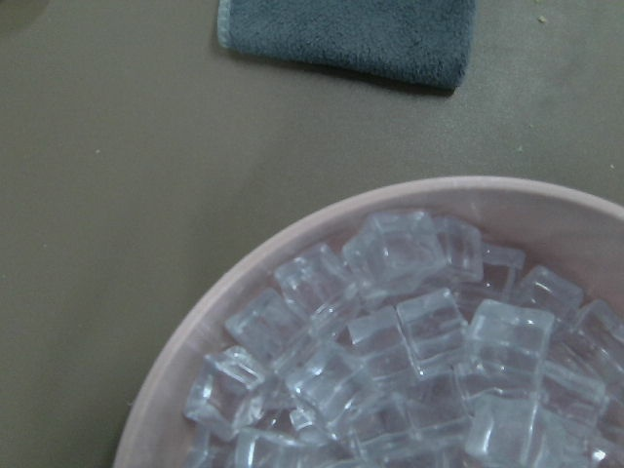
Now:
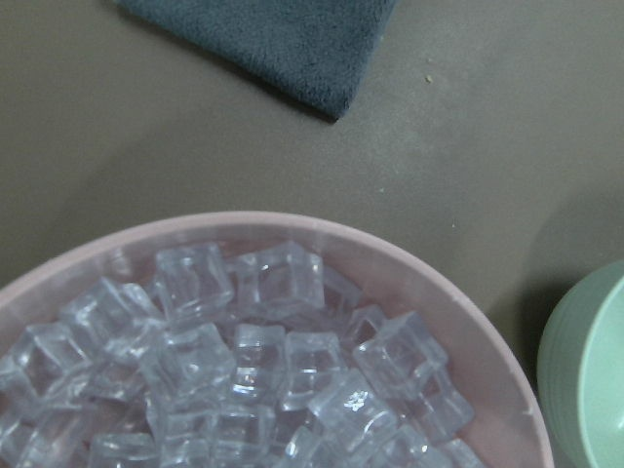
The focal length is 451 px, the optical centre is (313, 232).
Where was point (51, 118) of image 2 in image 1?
[198, 165]
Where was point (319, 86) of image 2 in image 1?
[429, 62]
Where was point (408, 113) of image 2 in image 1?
[528, 62]
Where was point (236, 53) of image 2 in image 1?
[341, 57]
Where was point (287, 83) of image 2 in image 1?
[396, 70]
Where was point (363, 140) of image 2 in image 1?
[486, 103]
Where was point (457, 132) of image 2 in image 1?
[590, 64]
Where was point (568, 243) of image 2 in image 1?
out of view
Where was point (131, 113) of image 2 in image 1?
[261, 142]
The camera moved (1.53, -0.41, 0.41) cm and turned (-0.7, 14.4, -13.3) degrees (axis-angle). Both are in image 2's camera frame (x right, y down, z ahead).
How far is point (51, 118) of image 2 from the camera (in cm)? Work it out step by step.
Match in image 1: (198, 165)
Lens distortion: small
With the camera's turn undone = (198, 165) rotated by (0.7, -14.4, 13.3) degrees = (89, 111)
Parallax in x = 89 - 51 = 38 px
Pixels from centre = 89 - 313 = -224 px
Depth = (focal length * move right - pixels from centre * move ahead) / parallax = (451 * 1.53 - (-224) * 0.41) / 38 = (690.03 - (-91.84)) / 38 = 781.87 / 38 = 20.6 cm
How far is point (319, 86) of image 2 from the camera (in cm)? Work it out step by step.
Match in image 1: (429, 62)
Lens distortion: small
With the camera's turn undone = (429, 62) rotated by (0.7, -14.4, 13.3) degrees = (349, 80)
Parallax in x = 349 - 319 = 30 px
Pixels from centre = 349 - 313 = 36 px
Depth = (focal length * move right - pixels from centre * move ahead) / parallax = (451 * 1.53 - 36 * 0.41) / 30 = (690.03 - 14.76) / 30 = 675.27 / 30 = 22.5 cm
